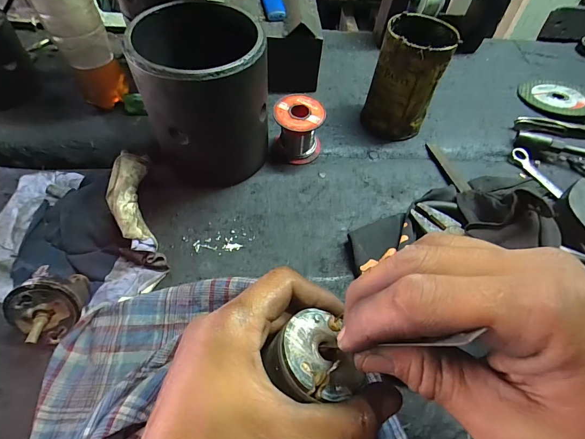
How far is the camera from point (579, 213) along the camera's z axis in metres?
0.307

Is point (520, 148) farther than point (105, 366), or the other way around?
point (520, 148)

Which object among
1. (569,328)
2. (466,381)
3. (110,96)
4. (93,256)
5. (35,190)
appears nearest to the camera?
(569,328)

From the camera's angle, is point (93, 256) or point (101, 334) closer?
point (101, 334)

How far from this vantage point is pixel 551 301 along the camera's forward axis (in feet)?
0.325

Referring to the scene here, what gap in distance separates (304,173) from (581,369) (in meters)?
0.289

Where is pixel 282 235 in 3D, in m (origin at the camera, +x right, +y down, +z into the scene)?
(-0.009, 0.015, 0.323)

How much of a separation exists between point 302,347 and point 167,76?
20.2 centimetres

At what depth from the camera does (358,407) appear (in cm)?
15.5

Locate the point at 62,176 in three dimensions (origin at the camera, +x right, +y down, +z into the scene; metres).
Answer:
(-0.230, -0.044, 0.336)

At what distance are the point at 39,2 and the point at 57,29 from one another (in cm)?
2.4

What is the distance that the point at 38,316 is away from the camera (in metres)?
0.247

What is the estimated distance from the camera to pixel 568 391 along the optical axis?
0.333 feet

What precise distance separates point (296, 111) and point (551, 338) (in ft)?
0.948

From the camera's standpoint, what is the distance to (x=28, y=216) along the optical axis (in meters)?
0.307

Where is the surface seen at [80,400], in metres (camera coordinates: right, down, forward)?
(-0.145, 0.123, 0.233)

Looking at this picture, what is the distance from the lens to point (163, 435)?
146mm

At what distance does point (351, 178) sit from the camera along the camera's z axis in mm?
359

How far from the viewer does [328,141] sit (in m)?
0.388

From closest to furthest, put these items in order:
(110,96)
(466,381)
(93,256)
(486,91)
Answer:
(466,381) < (93,256) < (110,96) < (486,91)

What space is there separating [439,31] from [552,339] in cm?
35.0

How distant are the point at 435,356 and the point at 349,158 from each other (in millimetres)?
276

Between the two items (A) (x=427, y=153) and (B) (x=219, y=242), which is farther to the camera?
(A) (x=427, y=153)
